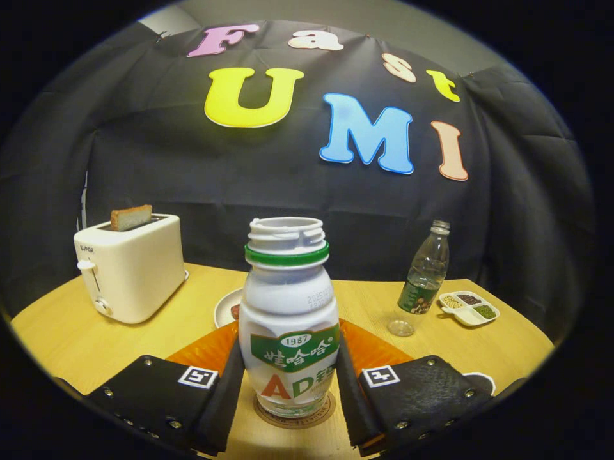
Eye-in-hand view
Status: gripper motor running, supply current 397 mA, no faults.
Quick one: the toaster @ <131, 267> nearer the lens than the point @ <205, 351>? (Y/N)
N.
How far does the spot at pixel <201, 161> lie from the point of view of this shot? Round it.
52cm.
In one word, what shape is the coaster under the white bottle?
Round
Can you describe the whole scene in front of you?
A light wooden table holds a white toaster with bread in it, a clear plastic bottle, a divided dish and an open white bottle between my gripper's fingers. Behind the table hangs a black cloth with colourful letters spelling 'Fast UMI'. Part of a pale plate shows behind the white bottle.
Say the depth of the spot at pixel <361, 122>. Round it.
58cm.
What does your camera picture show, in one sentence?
It shows my gripper's fingers on either side of an open white bottle on a wooden table, with a toaster, a clear bottle and a divided dish in front of a black cloth backdrop.
Say the depth of the spot at pixel <395, 218>. Round it.
64cm.
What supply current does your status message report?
397 mA
